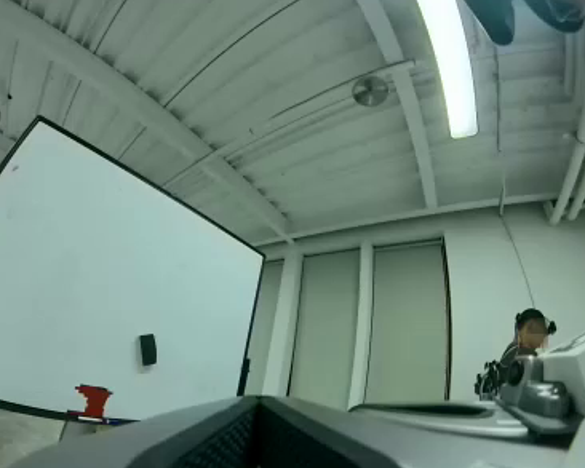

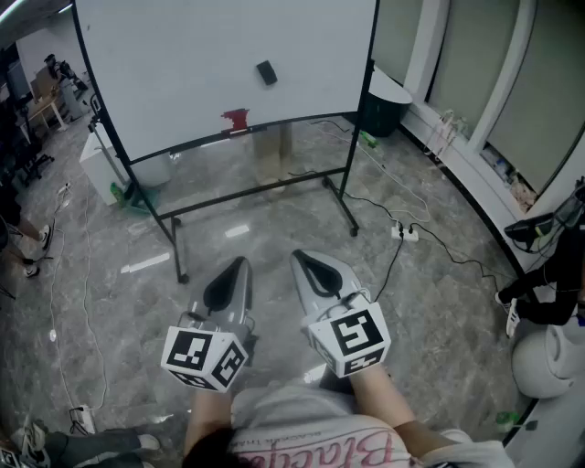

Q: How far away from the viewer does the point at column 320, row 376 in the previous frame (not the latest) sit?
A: 6.3 feet
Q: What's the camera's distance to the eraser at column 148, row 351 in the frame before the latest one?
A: 1.9 feet
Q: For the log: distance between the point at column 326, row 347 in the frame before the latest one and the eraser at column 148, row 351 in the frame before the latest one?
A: 5.8 feet
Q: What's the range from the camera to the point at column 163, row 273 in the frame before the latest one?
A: 2.3 feet
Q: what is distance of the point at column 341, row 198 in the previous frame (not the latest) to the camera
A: 7.4 feet
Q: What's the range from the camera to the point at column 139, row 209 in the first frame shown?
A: 2.3 feet
